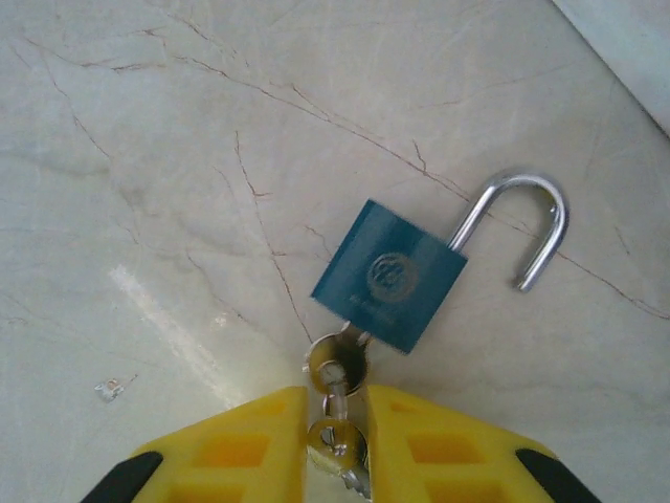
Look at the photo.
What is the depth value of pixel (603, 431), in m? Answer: 0.087
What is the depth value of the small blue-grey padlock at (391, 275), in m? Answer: 0.085
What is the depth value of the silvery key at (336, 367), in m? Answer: 0.092
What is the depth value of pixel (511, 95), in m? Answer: 0.091
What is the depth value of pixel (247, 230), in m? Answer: 0.098
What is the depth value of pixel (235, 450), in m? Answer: 0.073
